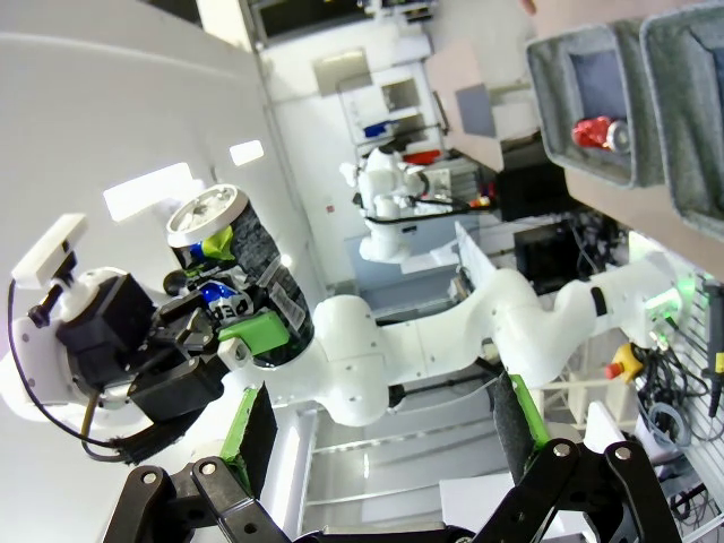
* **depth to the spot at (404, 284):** 553 centimetres
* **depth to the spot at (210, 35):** 380 centimetres
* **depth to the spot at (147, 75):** 247 centimetres
